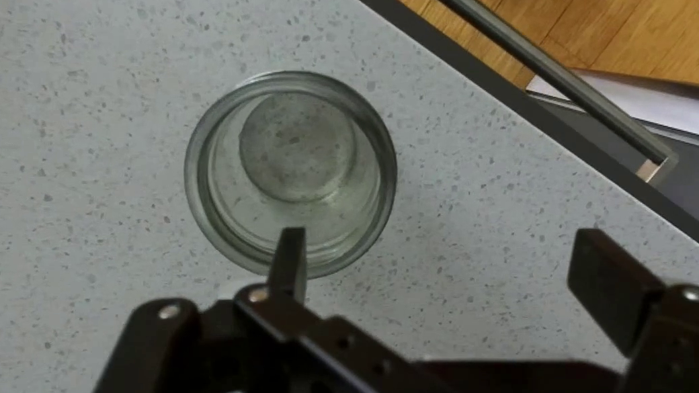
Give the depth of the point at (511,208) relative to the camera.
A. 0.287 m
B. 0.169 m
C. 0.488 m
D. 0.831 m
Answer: A
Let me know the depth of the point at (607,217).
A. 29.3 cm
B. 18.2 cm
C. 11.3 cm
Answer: A
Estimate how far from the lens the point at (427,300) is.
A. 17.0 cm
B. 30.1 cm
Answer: B
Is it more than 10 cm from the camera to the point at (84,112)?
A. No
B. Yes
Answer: B
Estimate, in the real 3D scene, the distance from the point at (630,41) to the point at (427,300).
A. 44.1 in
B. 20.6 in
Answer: A
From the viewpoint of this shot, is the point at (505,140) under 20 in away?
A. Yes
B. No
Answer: A
